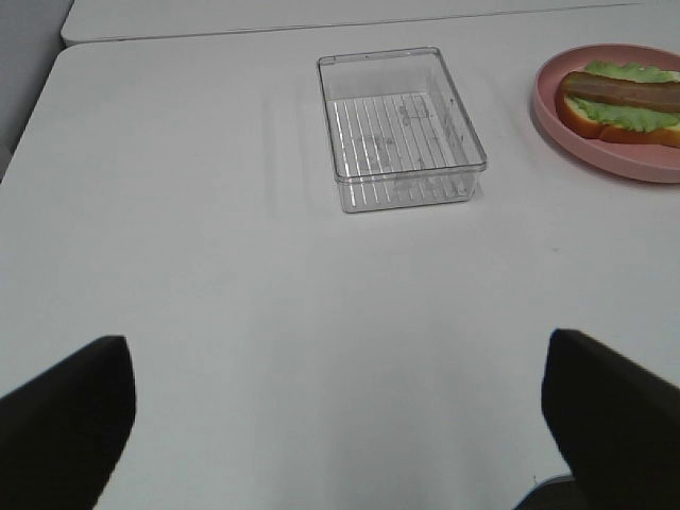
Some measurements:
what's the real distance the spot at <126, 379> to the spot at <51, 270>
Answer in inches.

15.1 inches.

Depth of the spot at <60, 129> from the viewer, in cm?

56.9 centimeters.

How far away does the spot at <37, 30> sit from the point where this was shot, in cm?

64.1 centimeters.

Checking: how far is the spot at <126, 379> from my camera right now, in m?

0.116 meters.

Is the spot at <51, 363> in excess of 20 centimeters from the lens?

Yes.

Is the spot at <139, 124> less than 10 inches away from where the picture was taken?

No.

